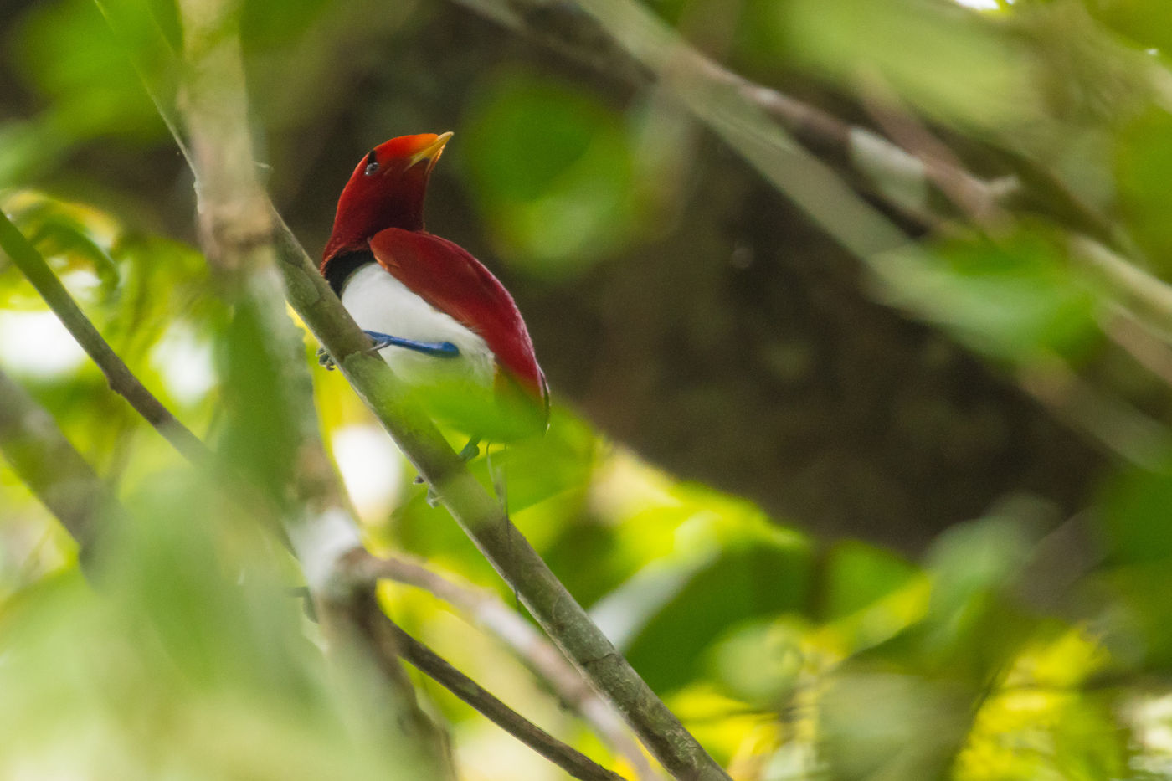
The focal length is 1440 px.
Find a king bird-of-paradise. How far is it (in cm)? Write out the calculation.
Position in the image: (431, 299)
Opposite edges: (357, 168), (511, 438)
Apparent span = sqrt((511 - 357)^2 + (438 - 168)^2) = 311 px
True span ≈ 14.4 cm
Depth = focal length * true span / apparent span = 1440 * 14.4 / 311 = 66.7 cm
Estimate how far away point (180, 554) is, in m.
0.333
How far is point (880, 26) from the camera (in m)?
0.355
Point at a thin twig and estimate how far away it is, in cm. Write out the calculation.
Position in the image: (517, 644)
Opposite edges: (362, 557), (658, 773)
Apparent span = sqrt((658 - 362)^2 + (773 - 557)^2) = 366 px
True span ≈ 13.8 cm
Depth = focal length * true span / apparent span = 1440 * 13.8 / 366 = 54.3 cm
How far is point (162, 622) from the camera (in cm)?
32.8
